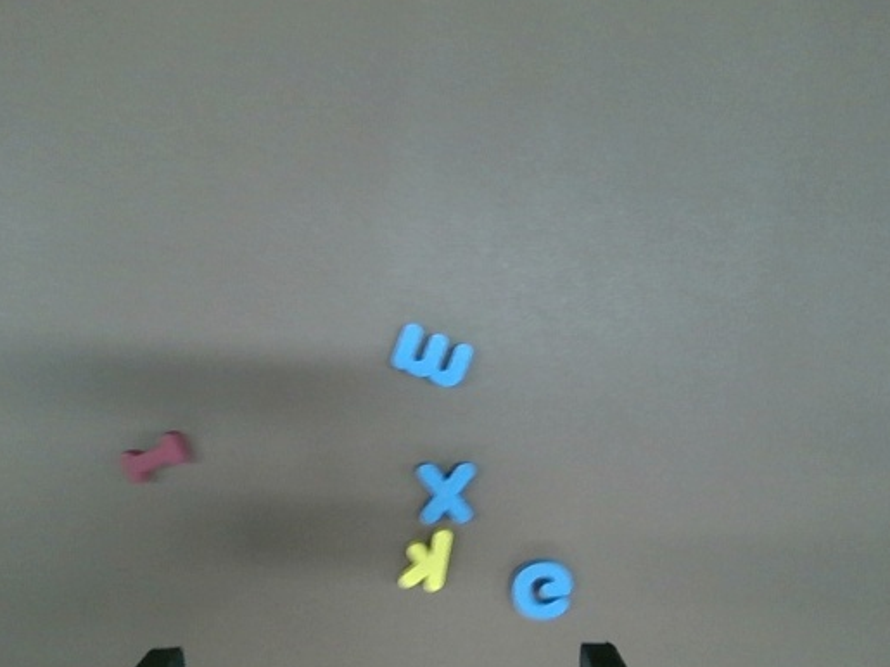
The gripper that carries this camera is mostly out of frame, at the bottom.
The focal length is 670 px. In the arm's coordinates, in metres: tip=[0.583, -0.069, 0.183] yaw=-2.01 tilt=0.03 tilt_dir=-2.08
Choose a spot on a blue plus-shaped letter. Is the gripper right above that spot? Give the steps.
Blue plus-shaped letter: pixel (446, 488)
Where the gripper would land: (395, 483)
Error right in the picture ≈ 0.026 m
Error up in the picture ≈ -0.002 m
Picture right, in the arm's axes = (cos(yaw), sin(yaw)) = (cos(-2.01), sin(-2.01)) = (-0.425, -0.905)
Picture up, in the arm's axes = (-sin(yaw), cos(yaw)) = (0.905, -0.425)
Move = error right × picture right + error up × picture up = 0.026 × (-0.425, -0.905) + (-0.002) × (0.905, -0.425) = (-0.013, -0.023) m
Target = tip + move = (0.583, -0.069) + (-0.013, -0.023) = (0.570, -0.092) m
Length of the move = √((-0.013)² + (-0.023)²) = 0.026 m
Lined up (within 0.02 m)? 0.026 ≥ 0.02, so no
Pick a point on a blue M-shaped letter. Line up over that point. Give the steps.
Blue M-shaped letter: pixel (422, 365)
Where the gripper would land: (395, 483)
Error right in the picture ≈ 0.015 m
Error up in the picture ≈ 0.062 m
Picture right, in the arm's axes = (cos(yaw), sin(yaw)) = (cos(-2.01), sin(-2.01)) = (-0.425, -0.905)
Picture up, in the arm's axes = (-sin(yaw), cos(yaw)) = (0.905, -0.425)
Move = error right × picture right + error up × picture up = 0.015 × (-0.425, -0.905) + 0.062 × (0.905, -0.425) = (0.050, -0.040) m
Target = tip + move = (0.583, -0.069) + (0.050, -0.040) = (0.633, -0.109) m
Length of the move = √(0.050² + (-0.040)²) = 0.064 m
Lined up before moving (within 0.02 m)? 0.064 ≥ 0.02, so no
